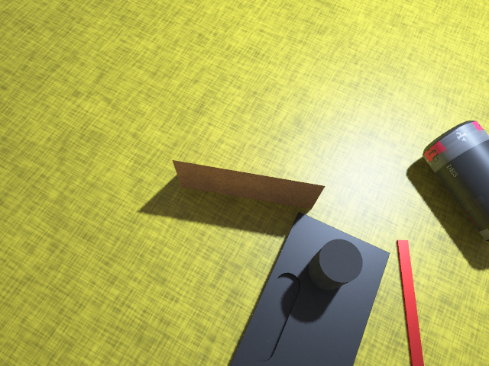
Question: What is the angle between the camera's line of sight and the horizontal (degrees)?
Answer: 67

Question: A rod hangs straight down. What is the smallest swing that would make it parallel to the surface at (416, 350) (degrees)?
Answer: 90

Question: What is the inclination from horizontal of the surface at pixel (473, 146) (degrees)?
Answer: 15

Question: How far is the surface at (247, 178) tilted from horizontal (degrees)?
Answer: 90

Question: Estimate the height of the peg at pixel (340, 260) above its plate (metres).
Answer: 0.05

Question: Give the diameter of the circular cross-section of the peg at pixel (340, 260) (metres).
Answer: 0.04

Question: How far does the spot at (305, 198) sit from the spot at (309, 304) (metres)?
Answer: 0.11

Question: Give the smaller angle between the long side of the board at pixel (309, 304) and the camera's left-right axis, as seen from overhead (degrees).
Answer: 64

